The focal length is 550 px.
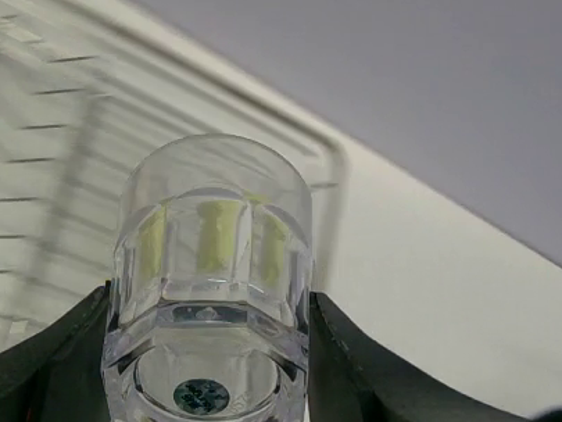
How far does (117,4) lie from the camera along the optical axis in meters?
0.538

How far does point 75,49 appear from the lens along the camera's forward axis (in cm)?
50.3

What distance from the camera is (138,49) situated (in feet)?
1.772

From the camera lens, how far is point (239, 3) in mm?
516

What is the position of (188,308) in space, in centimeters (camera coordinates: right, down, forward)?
(-2.0, 2.1, 11.6)

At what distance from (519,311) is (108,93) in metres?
0.636

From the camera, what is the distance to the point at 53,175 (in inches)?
18.32

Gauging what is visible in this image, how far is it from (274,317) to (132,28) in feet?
1.604

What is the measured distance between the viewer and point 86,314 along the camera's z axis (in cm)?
12.1

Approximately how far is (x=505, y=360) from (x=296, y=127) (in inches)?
17.17

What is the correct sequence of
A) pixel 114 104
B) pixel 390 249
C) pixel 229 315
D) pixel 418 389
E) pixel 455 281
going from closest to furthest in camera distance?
pixel 418 389 → pixel 229 315 → pixel 114 104 → pixel 390 249 → pixel 455 281

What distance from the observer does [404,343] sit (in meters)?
0.658

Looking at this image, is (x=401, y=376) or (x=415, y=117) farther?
(x=415, y=117)

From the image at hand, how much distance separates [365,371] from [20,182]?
1.409 ft

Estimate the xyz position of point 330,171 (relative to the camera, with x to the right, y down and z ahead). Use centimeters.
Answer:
(5.8, -4.6, 65.0)

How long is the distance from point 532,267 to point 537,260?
2.1cm

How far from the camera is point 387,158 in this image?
0.704 metres

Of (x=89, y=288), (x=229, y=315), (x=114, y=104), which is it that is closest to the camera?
(x=229, y=315)

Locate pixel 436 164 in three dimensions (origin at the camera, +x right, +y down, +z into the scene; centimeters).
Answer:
(19.2, -5.7, 69.6)

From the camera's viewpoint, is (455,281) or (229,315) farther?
(455,281)

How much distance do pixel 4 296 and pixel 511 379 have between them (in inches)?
25.75

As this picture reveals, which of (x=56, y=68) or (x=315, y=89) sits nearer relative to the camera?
(x=56, y=68)

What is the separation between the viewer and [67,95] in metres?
0.489
